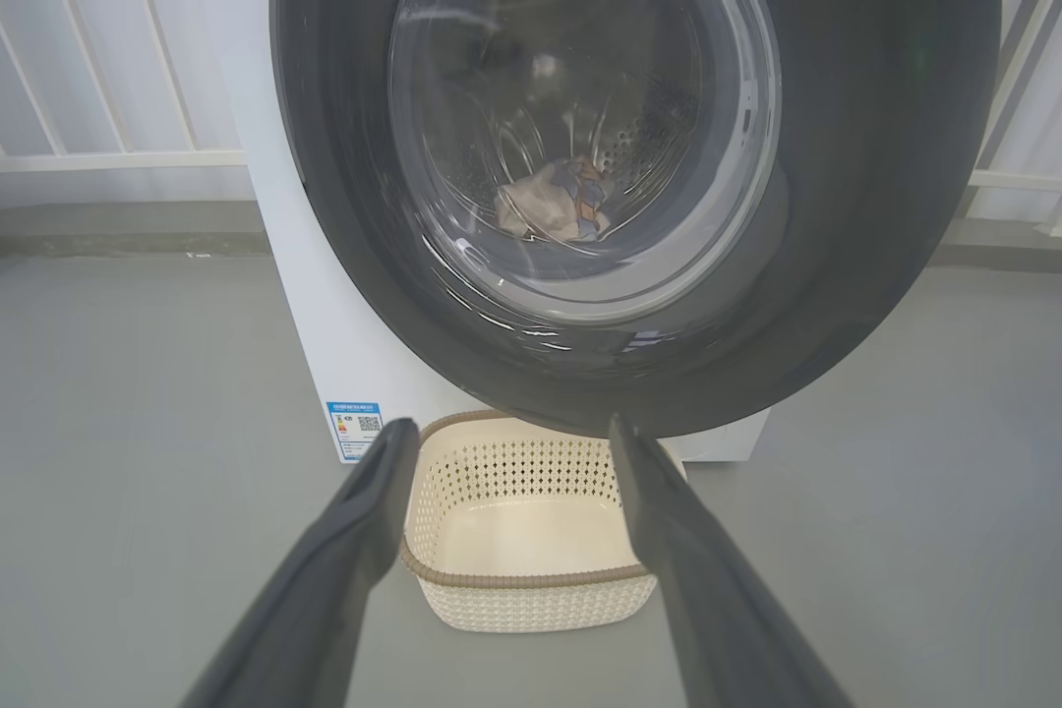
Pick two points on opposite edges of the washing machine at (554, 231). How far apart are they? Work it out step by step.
Actual size ≈ 51.2 cm
Edge pixels: (267, 231), (943, 231)
Size in the image = 943 - 267 = 676 px
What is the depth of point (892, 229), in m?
0.256
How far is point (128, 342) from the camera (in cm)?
87.0
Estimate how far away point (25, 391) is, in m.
0.757
